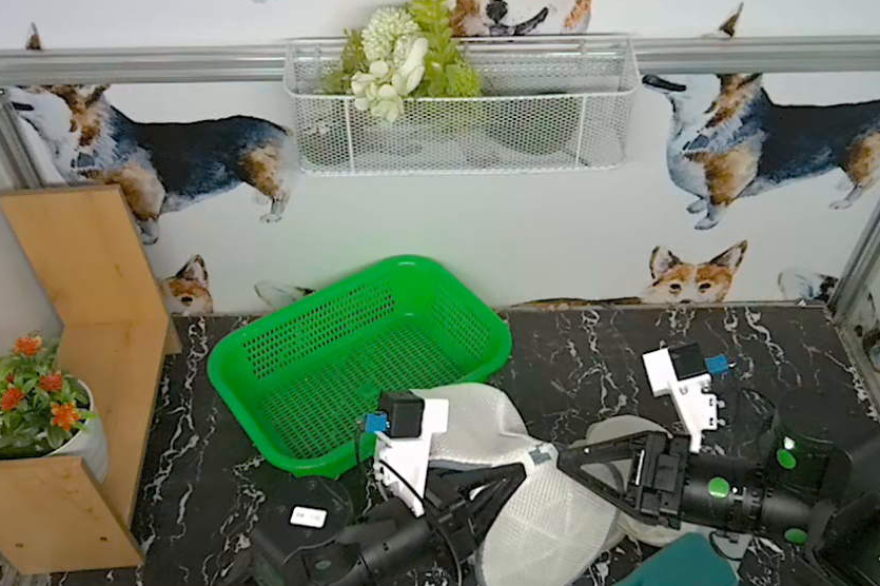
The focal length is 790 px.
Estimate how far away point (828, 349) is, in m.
1.199
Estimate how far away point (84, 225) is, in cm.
99.7
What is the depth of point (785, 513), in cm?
57.2
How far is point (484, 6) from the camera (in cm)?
92.1
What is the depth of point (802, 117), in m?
1.040
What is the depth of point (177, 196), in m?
1.109
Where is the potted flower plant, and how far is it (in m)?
(27, 405), 0.839 m
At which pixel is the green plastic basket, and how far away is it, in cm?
(301, 376), 115.3 cm
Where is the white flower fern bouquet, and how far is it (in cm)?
(394, 59), 80.9 cm
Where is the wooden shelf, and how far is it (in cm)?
(45, 514), 85.3 cm
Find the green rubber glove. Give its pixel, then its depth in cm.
(688, 573), 94.5 cm
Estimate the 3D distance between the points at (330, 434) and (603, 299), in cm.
50.7
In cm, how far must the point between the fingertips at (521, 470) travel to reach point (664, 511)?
13.1
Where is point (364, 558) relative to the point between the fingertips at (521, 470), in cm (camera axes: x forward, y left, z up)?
-7.3, 12.5, -5.7
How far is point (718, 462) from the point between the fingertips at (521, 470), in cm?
15.7
